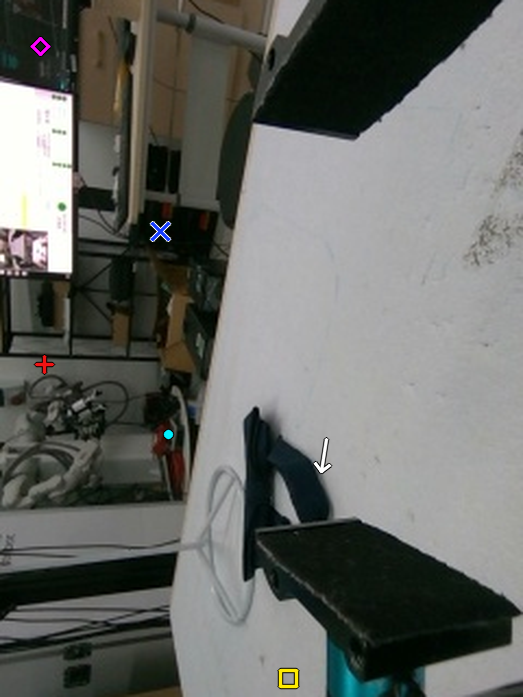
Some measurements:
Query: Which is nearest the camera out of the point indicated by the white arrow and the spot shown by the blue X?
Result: the point indicated by the white arrow
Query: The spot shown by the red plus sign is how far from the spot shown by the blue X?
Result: 1.37 metres
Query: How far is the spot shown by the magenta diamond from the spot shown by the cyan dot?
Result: 2.16 metres
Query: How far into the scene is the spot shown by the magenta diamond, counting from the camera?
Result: 1.54 metres
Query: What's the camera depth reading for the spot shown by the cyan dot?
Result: 3.08 metres
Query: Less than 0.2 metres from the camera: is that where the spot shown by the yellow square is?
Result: no
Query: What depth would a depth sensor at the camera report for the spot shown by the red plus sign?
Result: 3.37 metres
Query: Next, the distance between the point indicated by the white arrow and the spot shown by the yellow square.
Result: 0.15 metres
